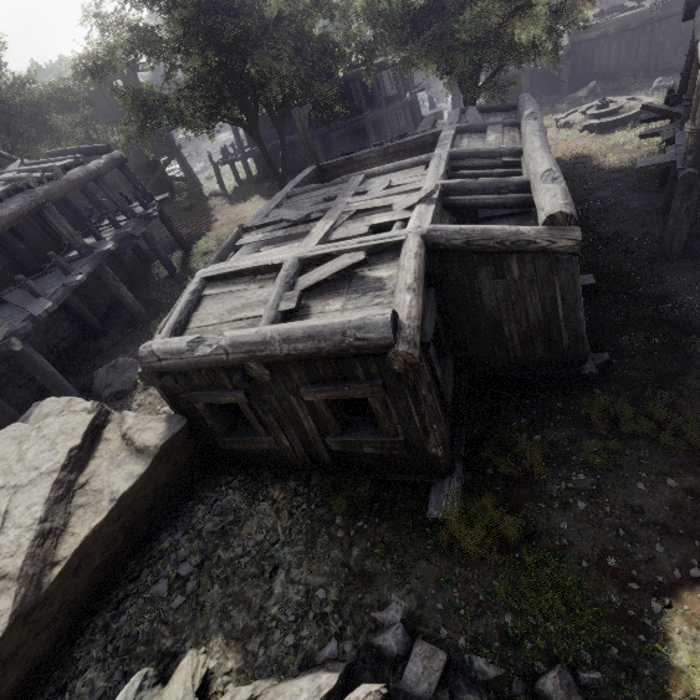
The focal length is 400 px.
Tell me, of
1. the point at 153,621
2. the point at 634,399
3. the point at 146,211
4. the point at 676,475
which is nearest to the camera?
the point at 676,475

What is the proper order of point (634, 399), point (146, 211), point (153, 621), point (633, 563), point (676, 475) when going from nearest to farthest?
point (633, 563) < point (676, 475) < point (153, 621) < point (634, 399) < point (146, 211)

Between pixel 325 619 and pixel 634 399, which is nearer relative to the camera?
pixel 325 619

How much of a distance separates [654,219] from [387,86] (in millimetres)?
26916

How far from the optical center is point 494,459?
21.0 ft

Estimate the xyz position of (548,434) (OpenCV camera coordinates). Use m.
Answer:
(3.37, 1.41, 6.62)

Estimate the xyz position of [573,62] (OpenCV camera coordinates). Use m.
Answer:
(14.47, -18.55, 24.51)

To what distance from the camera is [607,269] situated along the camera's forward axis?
9.54m

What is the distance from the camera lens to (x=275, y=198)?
1125 cm

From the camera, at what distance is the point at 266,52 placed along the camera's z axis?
1648 cm

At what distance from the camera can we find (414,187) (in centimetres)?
826

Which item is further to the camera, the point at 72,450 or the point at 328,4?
the point at 328,4

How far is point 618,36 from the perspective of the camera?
23.1 meters

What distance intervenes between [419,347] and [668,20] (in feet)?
102

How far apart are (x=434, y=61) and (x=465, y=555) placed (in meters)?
14.9

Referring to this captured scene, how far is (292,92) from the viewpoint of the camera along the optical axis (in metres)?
20.1

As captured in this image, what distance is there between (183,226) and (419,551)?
24586 millimetres

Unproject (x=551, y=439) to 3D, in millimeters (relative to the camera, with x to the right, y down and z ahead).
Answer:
(3337, 1466, 6479)

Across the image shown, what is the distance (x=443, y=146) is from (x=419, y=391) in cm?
748

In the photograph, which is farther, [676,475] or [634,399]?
[634,399]

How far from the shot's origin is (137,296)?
56.6ft

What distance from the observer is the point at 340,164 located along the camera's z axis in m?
12.8

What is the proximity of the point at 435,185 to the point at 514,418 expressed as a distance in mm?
4493
